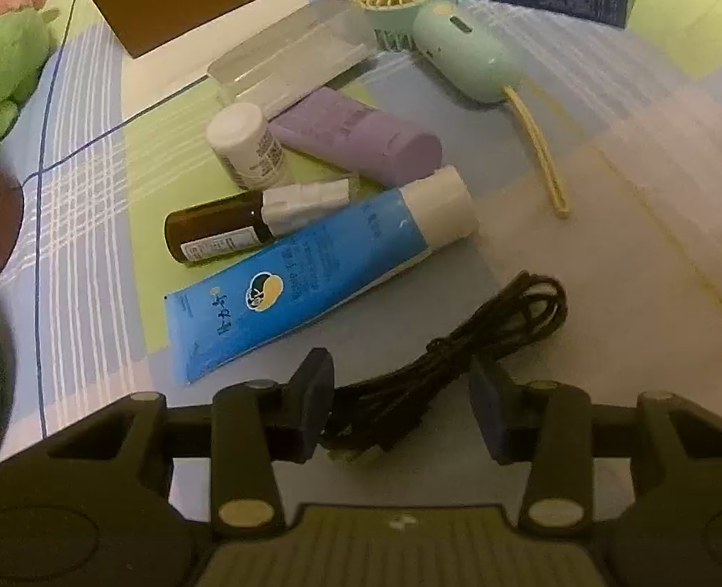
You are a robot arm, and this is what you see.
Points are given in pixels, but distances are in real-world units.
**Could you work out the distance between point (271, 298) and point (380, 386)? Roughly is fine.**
7cm

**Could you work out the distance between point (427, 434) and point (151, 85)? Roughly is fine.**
29cm

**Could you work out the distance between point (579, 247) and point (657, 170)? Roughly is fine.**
5cm

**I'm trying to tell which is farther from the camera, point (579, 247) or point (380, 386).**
The farther one is point (579, 247).

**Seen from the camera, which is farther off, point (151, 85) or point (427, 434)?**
That's point (151, 85).

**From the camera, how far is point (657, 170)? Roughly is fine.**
The camera is 20cm from point (657, 170).

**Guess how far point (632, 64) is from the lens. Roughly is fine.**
Roughly 22cm from the viewpoint.

